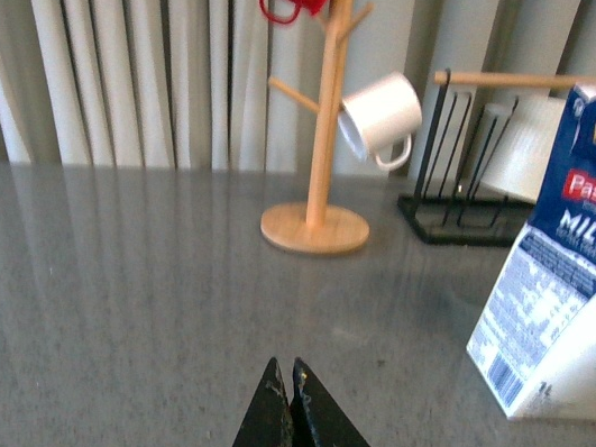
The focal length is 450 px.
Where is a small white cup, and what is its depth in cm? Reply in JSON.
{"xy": [379, 116], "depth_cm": 43.8}
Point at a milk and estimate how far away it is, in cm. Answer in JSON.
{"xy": [550, 275], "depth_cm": 26.4}
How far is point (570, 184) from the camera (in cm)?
25.8
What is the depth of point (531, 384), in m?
0.272
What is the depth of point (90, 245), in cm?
49.0
